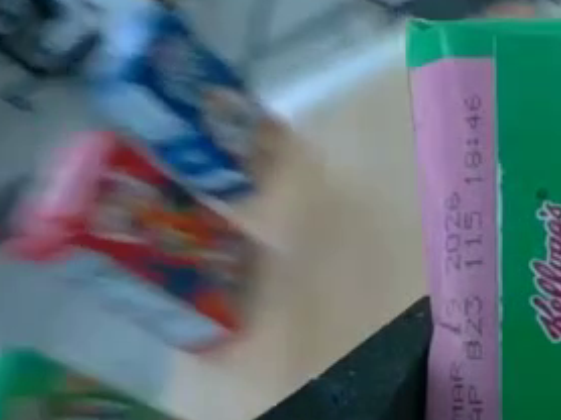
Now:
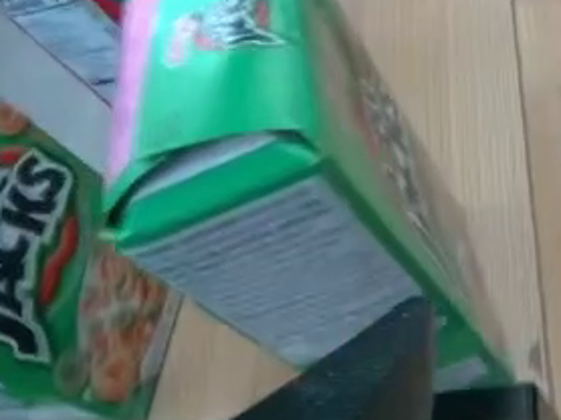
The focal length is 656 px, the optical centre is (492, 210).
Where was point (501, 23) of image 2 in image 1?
hidden
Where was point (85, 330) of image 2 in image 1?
out of view
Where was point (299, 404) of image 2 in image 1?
on the gripper
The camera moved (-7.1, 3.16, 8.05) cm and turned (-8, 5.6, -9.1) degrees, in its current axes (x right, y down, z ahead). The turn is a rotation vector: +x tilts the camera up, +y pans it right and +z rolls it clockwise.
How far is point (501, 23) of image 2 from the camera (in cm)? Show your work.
Match in image 1: hidden, so can't triangulate
Estimated depth ~ 28.5 cm
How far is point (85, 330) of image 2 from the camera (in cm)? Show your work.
Match in image 1: out of view, so can't triangulate
Estimated depth ~ 20.4 cm
